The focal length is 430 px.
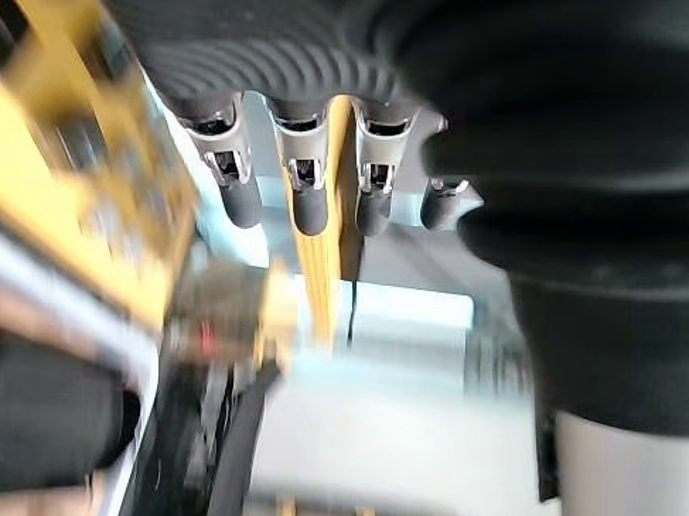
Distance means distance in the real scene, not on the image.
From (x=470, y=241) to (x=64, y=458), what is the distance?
0.46m

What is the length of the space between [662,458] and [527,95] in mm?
66

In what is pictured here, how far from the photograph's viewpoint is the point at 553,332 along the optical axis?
7.0cm

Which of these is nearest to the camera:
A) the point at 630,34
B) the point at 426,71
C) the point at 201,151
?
the point at 630,34

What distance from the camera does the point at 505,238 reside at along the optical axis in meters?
0.07

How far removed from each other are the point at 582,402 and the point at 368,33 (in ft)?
0.24

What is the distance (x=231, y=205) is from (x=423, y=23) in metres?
0.10

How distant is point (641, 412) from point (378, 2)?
78 mm

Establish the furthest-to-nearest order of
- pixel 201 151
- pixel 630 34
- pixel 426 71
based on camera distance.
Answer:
pixel 201 151 > pixel 426 71 > pixel 630 34

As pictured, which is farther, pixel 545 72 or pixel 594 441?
pixel 594 441

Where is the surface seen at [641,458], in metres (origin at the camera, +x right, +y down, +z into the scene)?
(0.054, 0.037, 0.074)

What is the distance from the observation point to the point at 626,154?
0.168ft

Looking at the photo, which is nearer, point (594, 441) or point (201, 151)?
point (594, 441)

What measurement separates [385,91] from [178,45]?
4.0 cm

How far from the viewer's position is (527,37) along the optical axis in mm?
56

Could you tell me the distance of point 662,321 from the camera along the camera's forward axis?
5.5cm

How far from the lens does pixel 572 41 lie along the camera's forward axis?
0.05 m

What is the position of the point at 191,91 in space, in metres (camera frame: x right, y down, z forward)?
(-0.033, -0.036, 0.097)

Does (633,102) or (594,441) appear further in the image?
(594,441)

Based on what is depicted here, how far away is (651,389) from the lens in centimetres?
6.0

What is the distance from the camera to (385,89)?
0.286ft

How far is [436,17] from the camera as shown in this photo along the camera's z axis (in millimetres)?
63

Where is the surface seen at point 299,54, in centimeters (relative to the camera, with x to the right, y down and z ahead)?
(-0.8, -3.8, 8.3)
